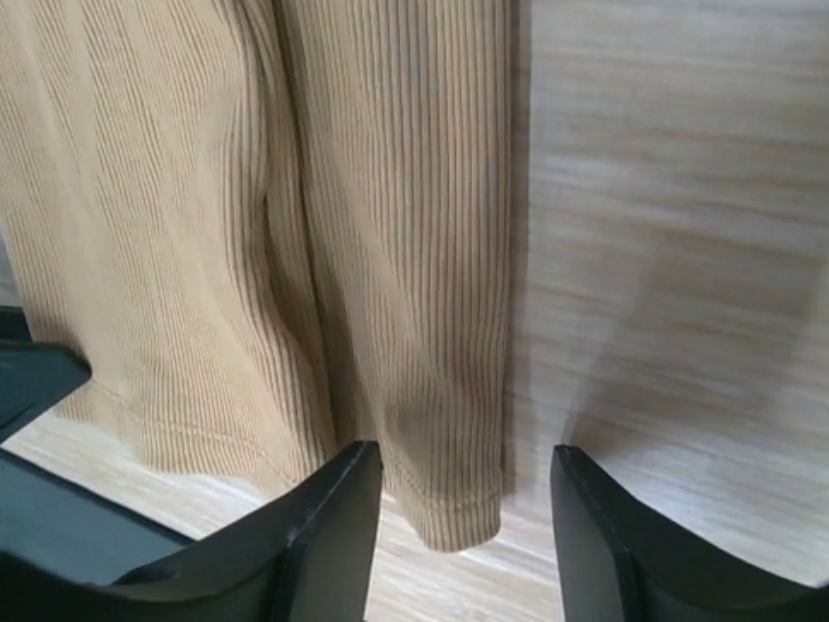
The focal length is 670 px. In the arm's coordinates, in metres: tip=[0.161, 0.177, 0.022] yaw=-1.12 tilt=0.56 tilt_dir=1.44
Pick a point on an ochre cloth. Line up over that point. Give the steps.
Ochre cloth: at (245, 159)
Spot straight below the gripper: (461, 452)
Gap right in the picture ≈ -0.045 m
Gap up in the picture ≈ 0.060 m
Picture right, in the arm's axes = (cos(yaw), sin(yaw)) = (cos(-1.12), sin(-1.12)) = (0.436, -0.900)
Picture up, in the arm's axes = (-sin(yaw), cos(yaw)) = (0.900, 0.436)
Move = gap right × picture right + gap up × picture up = -0.045 × (0.436, -0.900) + 0.060 × (0.900, 0.436) = (0.034, 0.067) m
Target = tip + move = (0.161, 0.177) + (0.034, 0.067) = (0.195, 0.244) m
Distance to move = √(0.034² + 0.067²) = 0.075 m
Lined up to begin with (within 0.02 m)? 0.075 ≥ 0.02, so no
